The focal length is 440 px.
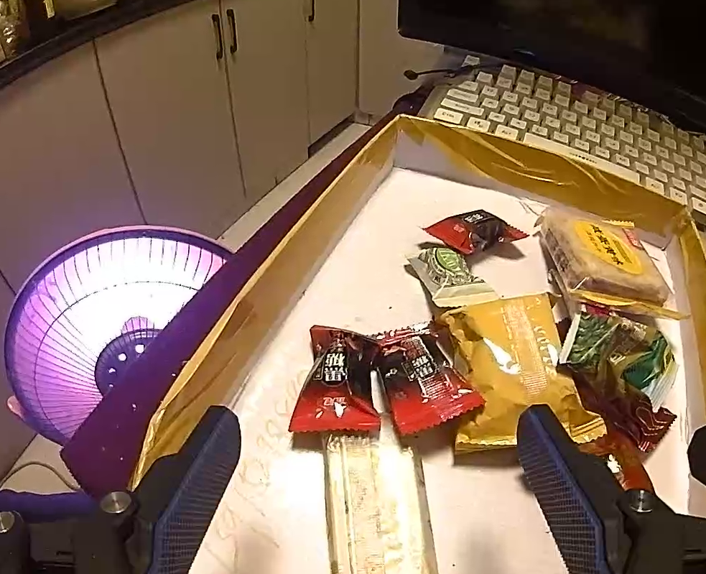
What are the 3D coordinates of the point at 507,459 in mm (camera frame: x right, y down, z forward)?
(66, 75, 175)

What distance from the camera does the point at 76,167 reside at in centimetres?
77.8

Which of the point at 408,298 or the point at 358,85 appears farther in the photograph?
the point at 358,85

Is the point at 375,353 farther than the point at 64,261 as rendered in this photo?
No

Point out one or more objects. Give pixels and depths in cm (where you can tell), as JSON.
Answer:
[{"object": "purple-lit heater", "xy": [113, 317], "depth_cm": 51.6}, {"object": "long clear-wrapped pale bar", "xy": [378, 526]}, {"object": "gold foil pouch", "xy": [515, 368], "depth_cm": 17.6}, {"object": "green-and-white packet", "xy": [448, 274], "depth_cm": 22.2}, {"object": "small red wrapped candy", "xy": [475, 231], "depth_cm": 24.5}, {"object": "shallow tray", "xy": [228, 339], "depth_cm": 17.7}]

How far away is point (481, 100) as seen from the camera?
1.185ft

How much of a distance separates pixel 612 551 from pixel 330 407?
132 mm

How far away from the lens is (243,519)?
156mm

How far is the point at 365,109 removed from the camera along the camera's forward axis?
1.783 m

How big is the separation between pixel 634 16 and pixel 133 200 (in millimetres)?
1036

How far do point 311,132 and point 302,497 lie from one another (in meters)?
1.548

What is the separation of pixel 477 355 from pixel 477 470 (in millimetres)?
50

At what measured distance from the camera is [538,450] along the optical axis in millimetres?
98

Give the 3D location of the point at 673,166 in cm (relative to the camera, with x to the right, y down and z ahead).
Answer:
(28.2, -10.9, 30.8)

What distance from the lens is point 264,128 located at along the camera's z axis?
4.344ft

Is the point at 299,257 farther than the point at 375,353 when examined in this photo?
Yes

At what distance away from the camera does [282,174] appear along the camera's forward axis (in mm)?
1514

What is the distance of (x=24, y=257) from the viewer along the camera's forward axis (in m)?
0.726
